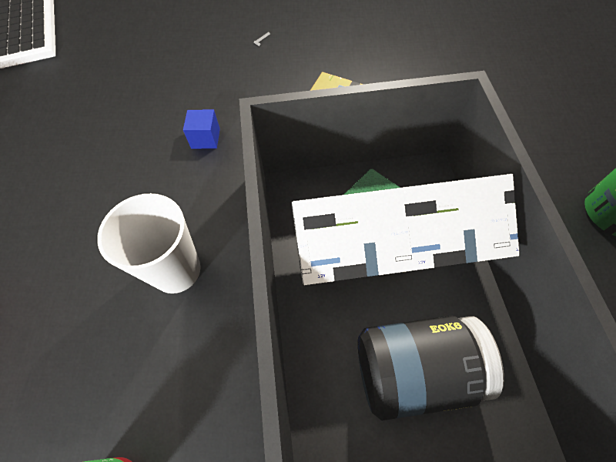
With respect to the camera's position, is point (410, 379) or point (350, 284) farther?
point (350, 284)

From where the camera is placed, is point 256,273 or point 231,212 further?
point 231,212

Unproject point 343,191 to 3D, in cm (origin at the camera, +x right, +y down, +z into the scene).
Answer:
(4.4, -5.0, 47.5)

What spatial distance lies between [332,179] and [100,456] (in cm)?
37.5

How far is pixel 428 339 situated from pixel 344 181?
9.16 inches

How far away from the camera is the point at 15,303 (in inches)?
16.48

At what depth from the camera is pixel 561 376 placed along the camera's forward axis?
32.7 centimetres

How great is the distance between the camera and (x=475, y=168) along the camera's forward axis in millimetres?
427

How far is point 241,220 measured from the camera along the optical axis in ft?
1.51

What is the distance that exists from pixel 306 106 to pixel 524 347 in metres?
0.33

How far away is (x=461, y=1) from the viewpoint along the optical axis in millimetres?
657

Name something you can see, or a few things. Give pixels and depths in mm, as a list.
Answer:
- box (406,229): 330 mm
- cup (148,239): 408 mm
- jar (429,366): 303 mm
- cube (202,128): 486 mm

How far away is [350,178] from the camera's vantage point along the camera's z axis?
48.4 centimetres

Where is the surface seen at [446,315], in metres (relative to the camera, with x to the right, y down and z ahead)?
(0.145, 0.088, 0.399)

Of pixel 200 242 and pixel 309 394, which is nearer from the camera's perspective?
pixel 309 394

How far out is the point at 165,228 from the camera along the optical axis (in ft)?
1.33

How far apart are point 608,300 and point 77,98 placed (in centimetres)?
73.6

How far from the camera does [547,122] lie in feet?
1.72
